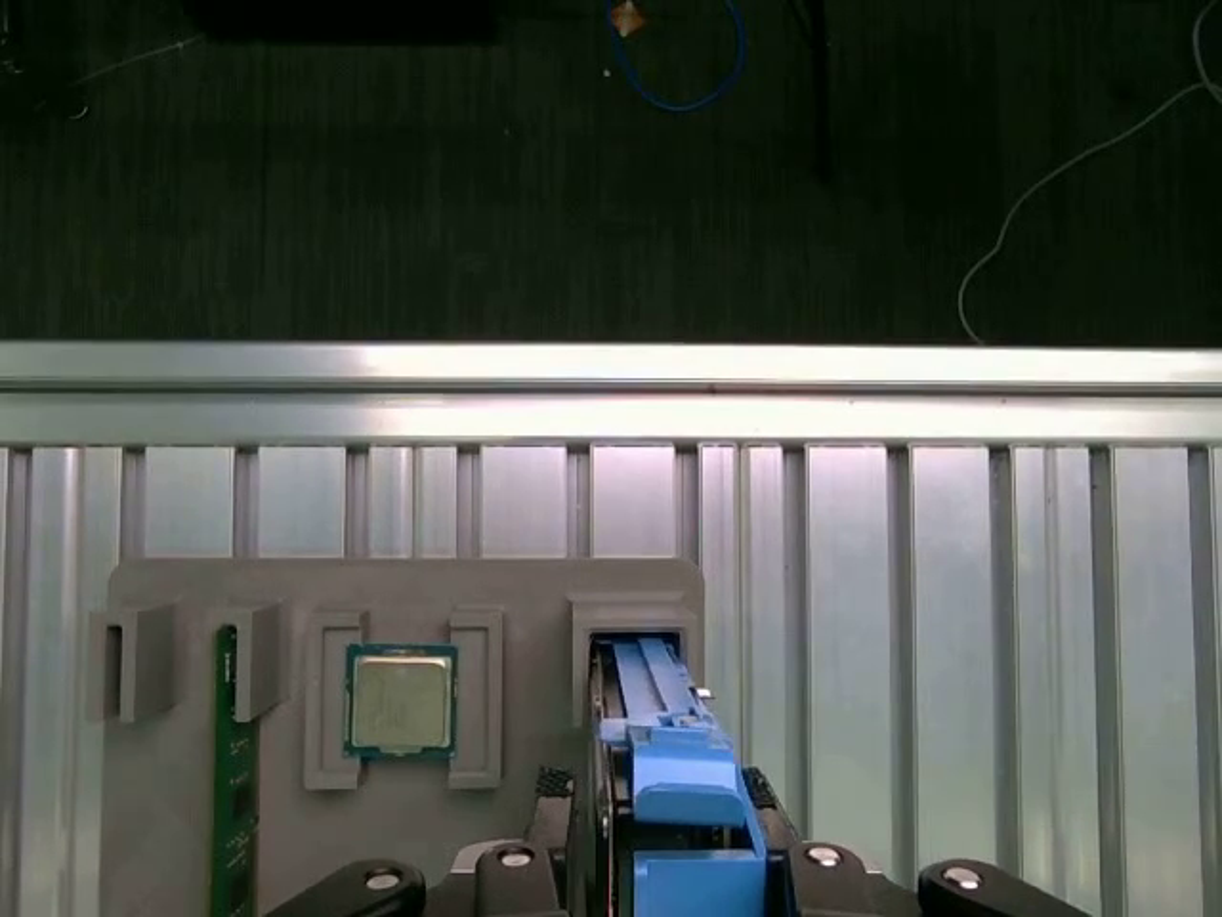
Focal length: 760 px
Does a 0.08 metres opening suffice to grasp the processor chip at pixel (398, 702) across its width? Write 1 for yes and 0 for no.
1
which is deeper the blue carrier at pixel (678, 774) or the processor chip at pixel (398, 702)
The processor chip.
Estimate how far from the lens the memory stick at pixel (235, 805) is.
24.1 centimetres.
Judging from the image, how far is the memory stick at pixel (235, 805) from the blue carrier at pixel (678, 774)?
18.3 centimetres.
